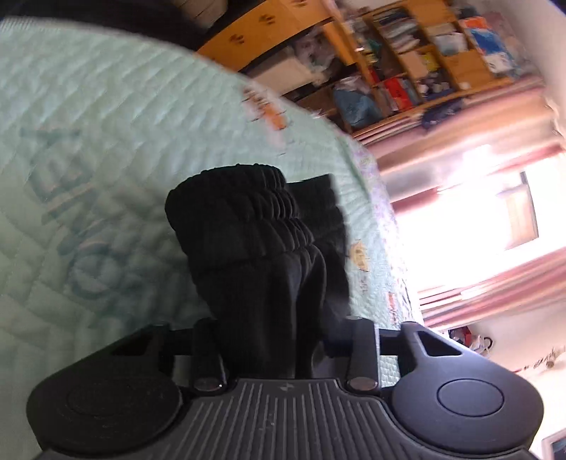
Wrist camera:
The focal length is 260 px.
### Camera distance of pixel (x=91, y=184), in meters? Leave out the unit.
0.101

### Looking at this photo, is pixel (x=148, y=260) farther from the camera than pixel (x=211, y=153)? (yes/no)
no

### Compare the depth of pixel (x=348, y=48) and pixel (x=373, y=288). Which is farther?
pixel (x=348, y=48)

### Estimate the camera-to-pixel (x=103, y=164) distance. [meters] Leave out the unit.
0.107

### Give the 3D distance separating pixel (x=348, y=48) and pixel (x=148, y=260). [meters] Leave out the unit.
1.595

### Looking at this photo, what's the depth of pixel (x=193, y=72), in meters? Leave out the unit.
0.187

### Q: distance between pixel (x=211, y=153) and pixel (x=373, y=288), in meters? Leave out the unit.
0.457

